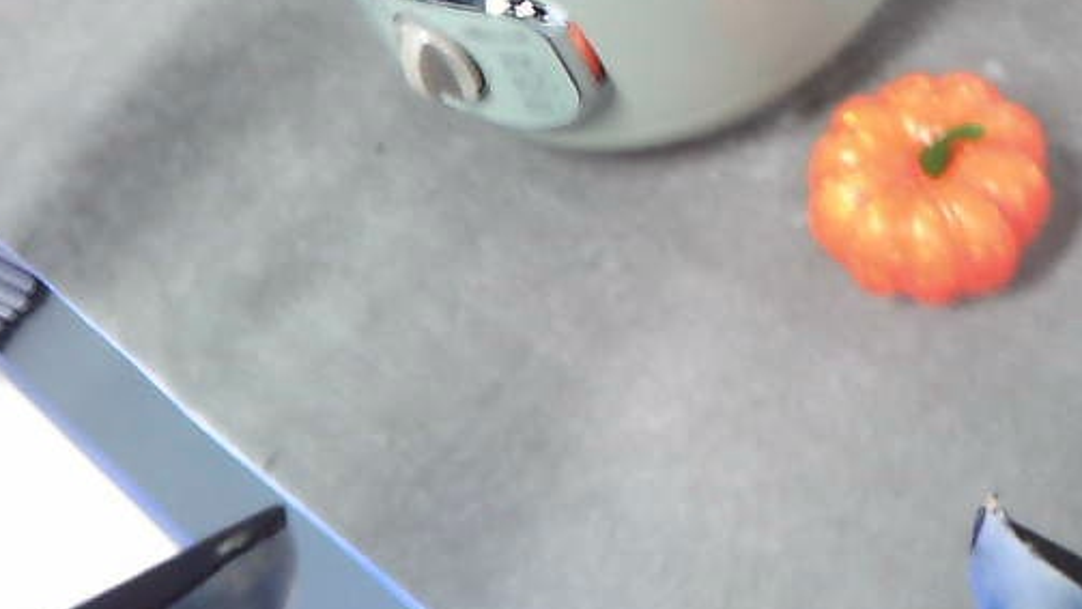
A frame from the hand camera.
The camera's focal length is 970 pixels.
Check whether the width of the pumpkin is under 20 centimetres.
yes
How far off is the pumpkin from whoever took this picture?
~32.8 centimetres
